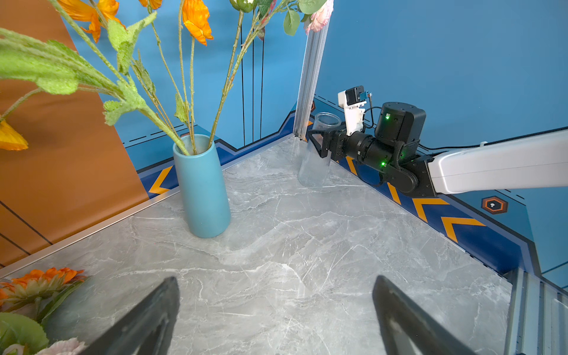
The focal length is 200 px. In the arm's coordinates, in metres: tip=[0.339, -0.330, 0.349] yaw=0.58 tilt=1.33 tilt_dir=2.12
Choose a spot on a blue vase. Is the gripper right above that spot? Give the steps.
Blue vase: at (200, 173)
Where the gripper would land: below the picture
Gap right in the picture: about -0.118 m
Gap up in the picture: about 0.231 m
Picture right, in the arm's axes = (cos(yaw), sin(yaw)) = (cos(0.58), sin(0.58)) = (0.836, 0.548)
Picture up, in the arm's axes = (-sin(yaw), cos(yaw)) = (-0.548, 0.836)
Move = gap right * picture right + gap up * picture up = -0.118 * (0.836, 0.548) + 0.231 * (-0.548, 0.836) = (-0.225, 0.128) m
Target = tip + move = (0.339, -0.330) + (-0.225, 0.128) = (0.114, -0.202) m
Length of the move = sqrt((-0.225)^2 + 0.128^2) = 0.259 m
Lined up (within 0.02 m)? 0.259 >= 0.02, so no
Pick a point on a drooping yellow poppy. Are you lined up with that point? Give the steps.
Drooping yellow poppy: at (196, 22)
Where the gripper would land: below the picture
Gap right in the picture: about -0.127 m
Gap up in the picture: about 0.345 m
Picture right, in the arm's axes = (cos(yaw), sin(yaw)) = (cos(0.58), sin(0.58)) = (0.836, 0.548)
Picture up, in the arm's axes = (-sin(yaw), cos(yaw)) = (-0.548, 0.836)
Move = gap right * picture right + gap up * picture up = -0.127 * (0.836, 0.548) + 0.345 * (-0.548, 0.836) = (-0.295, 0.219) m
Target = tip + move = (0.339, -0.330) + (-0.295, 0.219) = (0.044, -0.111) m
Length of the move = sqrt((-0.295)^2 + 0.219^2) = 0.367 m
Lined up (within 0.02 m)? 0.367 >= 0.02, so no
